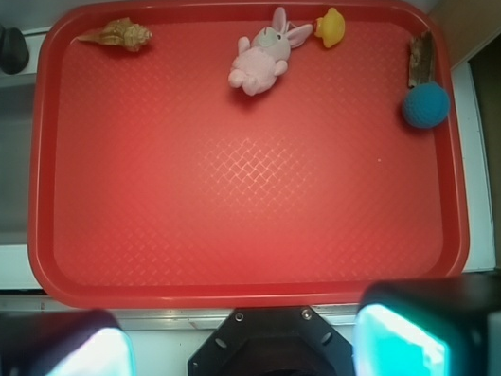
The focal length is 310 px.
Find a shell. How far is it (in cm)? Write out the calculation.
Pixel: (117, 32)
Opposite edges: (113, 46), (118, 19)
Size in the image = sqrt((118 - 113)**2 + (46 - 19)**2) = 27 px
Real size ~ 2.6 cm
Distance = focal length * real size / size in the image = 310 * 2.6 / 27 = 29.9 cm
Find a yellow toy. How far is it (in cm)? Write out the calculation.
Pixel: (331, 26)
Opposite edges: (321, 17), (341, 40)
Size in the image = sqrt((341 - 321)**2 + (40 - 17)**2) = 30 px
Real size ~ 3.0 cm
Distance = focal length * real size / size in the image = 310 * 3.0 / 30 = 31.0 cm
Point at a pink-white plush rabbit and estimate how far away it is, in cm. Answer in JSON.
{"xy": [261, 59], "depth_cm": 27.4}
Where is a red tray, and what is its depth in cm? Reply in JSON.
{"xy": [243, 295], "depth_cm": 28.0}
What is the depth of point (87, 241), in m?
0.295
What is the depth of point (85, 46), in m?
0.311
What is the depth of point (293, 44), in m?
0.306
